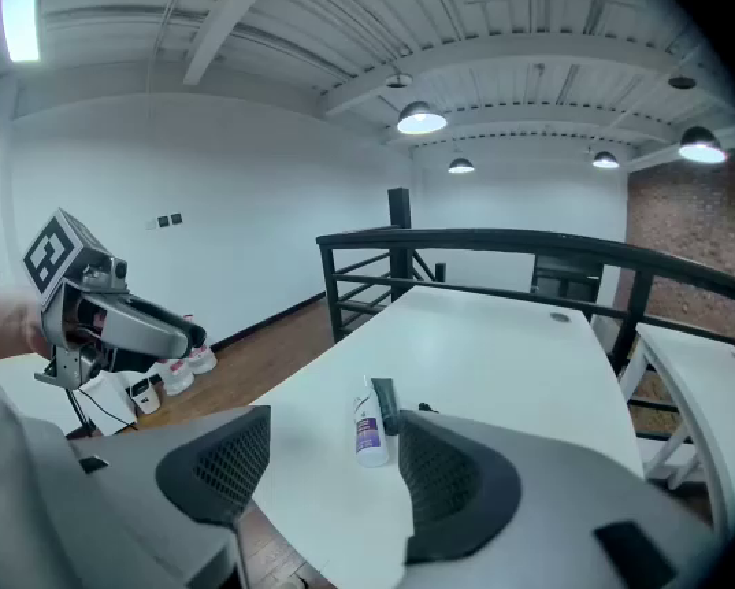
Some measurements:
What's the distance from my viewpoint to point x=242, y=125, in centimeters? A rough figure will do. Number only.
167
Which one is more in the foreground, point x=268, y=141 or point x=394, y=356?
point x=394, y=356
Compare the depth of point x=314, y=329 and point x=352, y=134. Which is farther?
point x=352, y=134
